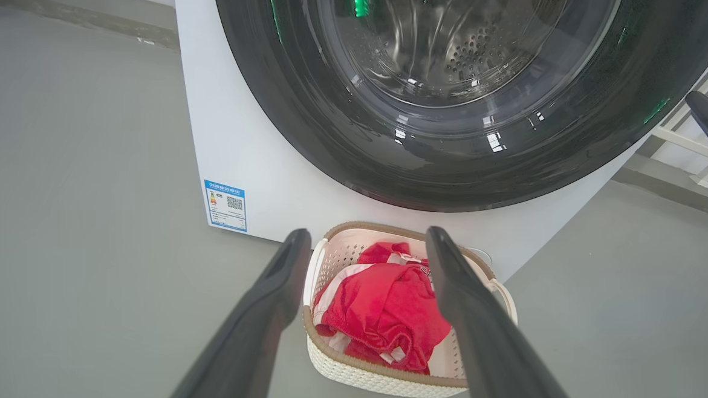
[request] The washing machine door located at 464,170 to the spot at 150,249, how far (centimetres)? Leave out the unit.
[reply] 51.2
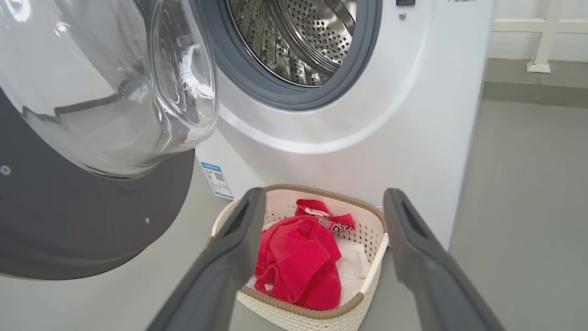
[request] The spot at 486,217 to the spot at 25,311, how far (centimetres)? Leave out the unit.
[reply] 103.1
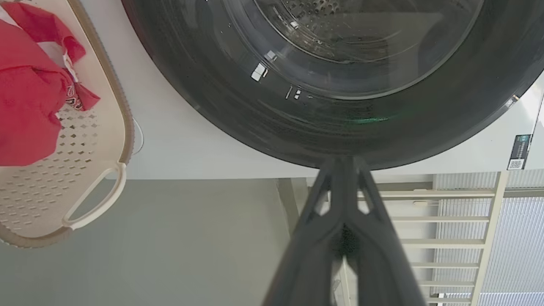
[request] The spot at 281,38 to the spot at 108,249, how far (centimetres)? Leave out the unit.
[reply] 52.5
